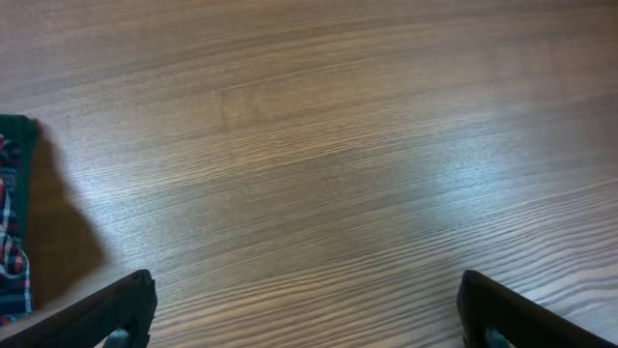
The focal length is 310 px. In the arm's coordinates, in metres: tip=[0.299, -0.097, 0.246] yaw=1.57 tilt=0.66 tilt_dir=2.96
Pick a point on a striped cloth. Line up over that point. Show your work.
Striped cloth: pixel (20, 294)
Where the gripper would land: (275, 249)
Gap right in the picture ≈ -0.234 m
Gap up in the picture ≈ -0.040 m
Picture right, in the arm's axes = (cos(yaw), sin(yaw)) = (cos(1.57), sin(1.57)) = (0.001, 1.000)
Picture up, in the arm's axes = (-sin(yaw), cos(yaw)) = (-1.000, 0.001)
Move = gap right × picture right + gap up × picture up = -0.234 × (0.001, 1.000) + (-0.040) × (-1.000, 0.001) = (0.040, -0.234) m
New position = tip + move = (0.299, -0.097) + (0.040, -0.234) = (0.339, -0.331) m
Distance to move = √(0.040² + (-0.234)²) = 0.237 m
Already lined up (within 0.02 m)? 0.237 ≥ 0.02, so no
